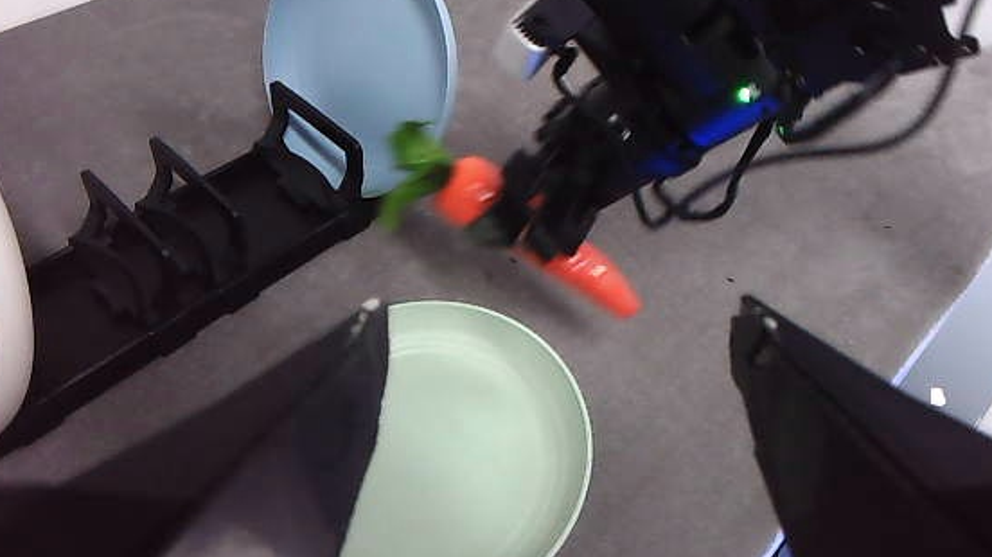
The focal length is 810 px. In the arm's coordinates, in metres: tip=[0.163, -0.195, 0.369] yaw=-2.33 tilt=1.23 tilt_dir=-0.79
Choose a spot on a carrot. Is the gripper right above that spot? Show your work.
Carrot: pixel (588, 275)
Spot straight below the gripper: below the image
Gap right in the image ≈ 0.040 m
Gap up in the image ≈ 0.273 m
Image right, in the arm's axes = (cos(yaw), sin(yaw)) = (cos(-2.33), sin(-2.33)) = (-0.688, -0.725)
Image up, in the arm's axes = (-sin(yaw), cos(yaw)) = (0.725, -0.688)
Move = gap right · image right + gap up · image up = 0.040 · (-0.688, -0.725) + 0.273 · (0.725, -0.688) = (0.170, -0.217) m
New position = tip + move = (0.163, -0.195) + (0.170, -0.217) = (0.333, -0.412) m
Distance to move = √(0.170² + (-0.217)²) = 0.276 m
Lined up (within 0.02 m)? 0.276 ≥ 0.02, so no
